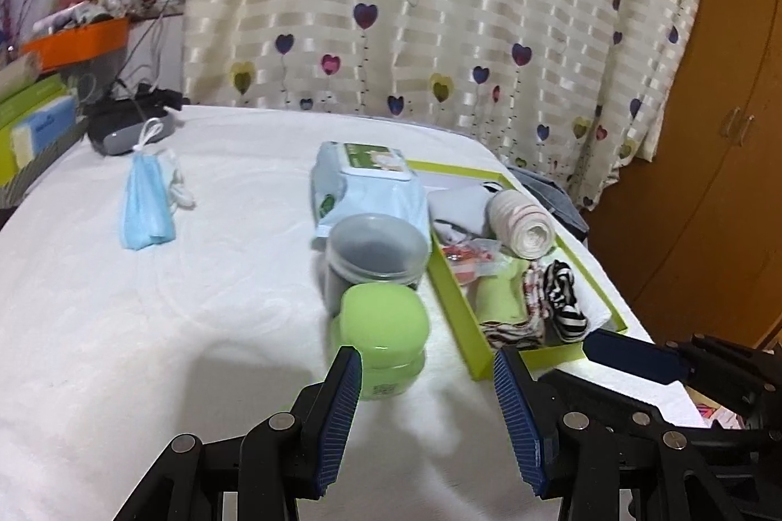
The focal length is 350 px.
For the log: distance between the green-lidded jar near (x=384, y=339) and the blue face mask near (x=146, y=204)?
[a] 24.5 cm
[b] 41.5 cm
a
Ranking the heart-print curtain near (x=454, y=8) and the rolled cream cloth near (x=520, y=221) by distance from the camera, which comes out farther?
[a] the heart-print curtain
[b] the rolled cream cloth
a
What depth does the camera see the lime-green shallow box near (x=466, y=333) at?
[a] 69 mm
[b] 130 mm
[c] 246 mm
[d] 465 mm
c
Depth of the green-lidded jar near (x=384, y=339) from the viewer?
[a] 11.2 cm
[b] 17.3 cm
b
